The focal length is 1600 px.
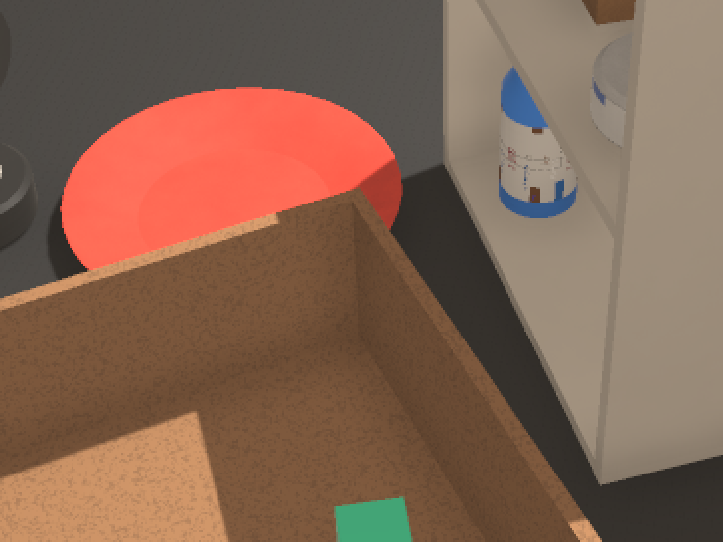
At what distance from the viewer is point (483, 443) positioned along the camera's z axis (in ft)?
2.879

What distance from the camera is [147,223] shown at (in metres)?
1.140

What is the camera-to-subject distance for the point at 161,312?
0.968 metres

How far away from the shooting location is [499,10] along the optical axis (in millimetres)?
976

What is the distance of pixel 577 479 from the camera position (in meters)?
0.963

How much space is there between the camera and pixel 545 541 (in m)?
0.831

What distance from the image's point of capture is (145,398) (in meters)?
1.009
